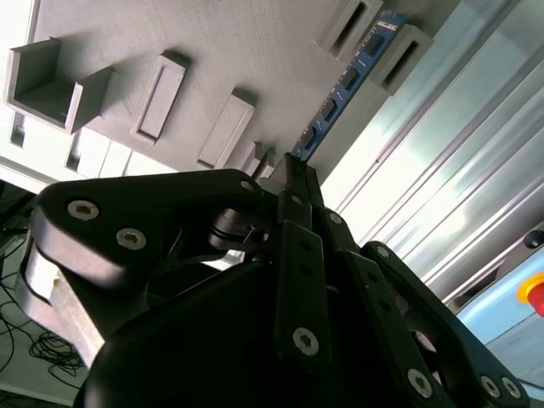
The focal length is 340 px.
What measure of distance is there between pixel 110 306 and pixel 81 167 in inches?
8.86

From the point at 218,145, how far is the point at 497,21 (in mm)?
190

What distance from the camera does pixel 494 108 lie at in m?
0.229

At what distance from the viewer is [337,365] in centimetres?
6.9

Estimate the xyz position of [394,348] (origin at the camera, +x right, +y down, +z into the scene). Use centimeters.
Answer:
(2.6, 3.1, 7.0)

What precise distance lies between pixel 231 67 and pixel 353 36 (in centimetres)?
7.4

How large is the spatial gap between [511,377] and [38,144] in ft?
0.971

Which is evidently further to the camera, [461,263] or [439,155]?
[461,263]

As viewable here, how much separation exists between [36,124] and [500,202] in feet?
1.177

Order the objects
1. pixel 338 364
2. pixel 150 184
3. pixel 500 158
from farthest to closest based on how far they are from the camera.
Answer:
pixel 500 158
pixel 150 184
pixel 338 364

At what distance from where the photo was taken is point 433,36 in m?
0.200

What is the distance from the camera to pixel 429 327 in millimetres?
97

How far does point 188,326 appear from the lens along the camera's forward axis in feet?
0.208

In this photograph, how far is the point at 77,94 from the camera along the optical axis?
178mm

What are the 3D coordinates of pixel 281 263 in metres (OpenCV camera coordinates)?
(0.003, 0.015, 0.082)

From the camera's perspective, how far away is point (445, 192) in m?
0.264

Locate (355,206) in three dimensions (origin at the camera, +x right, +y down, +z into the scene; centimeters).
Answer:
(6.8, 0.4, 27.1)

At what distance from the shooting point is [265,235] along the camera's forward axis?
0.110m

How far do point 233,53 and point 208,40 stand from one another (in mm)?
16

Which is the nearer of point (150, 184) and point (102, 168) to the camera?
point (150, 184)

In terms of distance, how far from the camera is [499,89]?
0.223 metres

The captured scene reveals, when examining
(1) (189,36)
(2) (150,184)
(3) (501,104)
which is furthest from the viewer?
(3) (501,104)

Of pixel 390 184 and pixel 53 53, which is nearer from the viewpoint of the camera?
pixel 53 53
